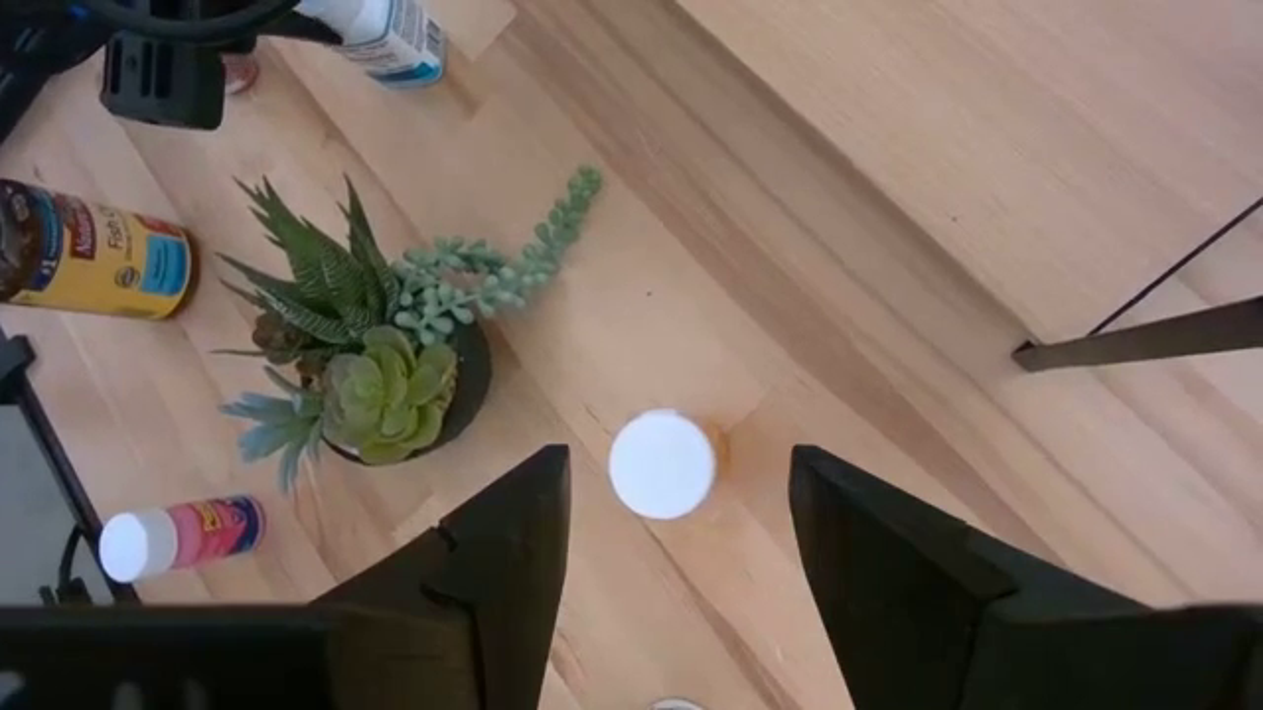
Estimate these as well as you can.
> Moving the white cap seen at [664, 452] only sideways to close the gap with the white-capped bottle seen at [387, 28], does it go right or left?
Left
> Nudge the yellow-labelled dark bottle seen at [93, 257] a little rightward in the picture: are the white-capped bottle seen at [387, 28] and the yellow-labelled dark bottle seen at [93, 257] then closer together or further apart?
Closer together
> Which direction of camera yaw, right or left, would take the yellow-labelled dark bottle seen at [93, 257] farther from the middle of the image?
Right
